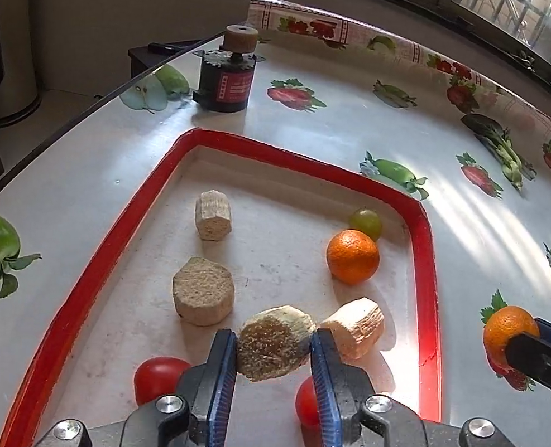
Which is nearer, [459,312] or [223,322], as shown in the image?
[223,322]

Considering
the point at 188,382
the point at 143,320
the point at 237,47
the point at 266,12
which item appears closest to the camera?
the point at 188,382

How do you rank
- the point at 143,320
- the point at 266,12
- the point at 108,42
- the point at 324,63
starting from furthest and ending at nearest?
the point at 108,42
the point at 324,63
the point at 266,12
the point at 143,320

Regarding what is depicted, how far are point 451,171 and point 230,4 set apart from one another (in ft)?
4.047

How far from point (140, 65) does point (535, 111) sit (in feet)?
3.837

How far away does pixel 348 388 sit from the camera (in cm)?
8.4

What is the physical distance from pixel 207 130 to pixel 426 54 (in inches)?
16.68

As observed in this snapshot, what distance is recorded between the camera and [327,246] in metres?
0.229

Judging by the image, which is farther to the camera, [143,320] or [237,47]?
[237,47]

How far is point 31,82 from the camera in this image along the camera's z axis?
4.703 feet

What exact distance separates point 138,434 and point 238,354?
5.4cm

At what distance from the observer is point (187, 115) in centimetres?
33.7

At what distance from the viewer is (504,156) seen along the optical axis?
1.471ft

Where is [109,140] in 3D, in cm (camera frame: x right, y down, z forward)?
(-14.4, -7.5, 27.1)

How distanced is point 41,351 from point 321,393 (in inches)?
5.12

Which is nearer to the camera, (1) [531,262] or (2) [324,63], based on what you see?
(1) [531,262]

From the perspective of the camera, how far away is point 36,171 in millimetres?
215

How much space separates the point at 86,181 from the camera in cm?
24.1

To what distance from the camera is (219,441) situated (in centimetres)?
7.2

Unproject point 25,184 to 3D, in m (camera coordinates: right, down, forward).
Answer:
(-0.185, -0.033, 0.206)

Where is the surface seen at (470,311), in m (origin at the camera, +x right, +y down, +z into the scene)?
(0.161, 0.070, 0.244)

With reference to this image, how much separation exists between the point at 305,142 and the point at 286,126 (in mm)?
31

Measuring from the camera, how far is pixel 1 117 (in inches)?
53.19
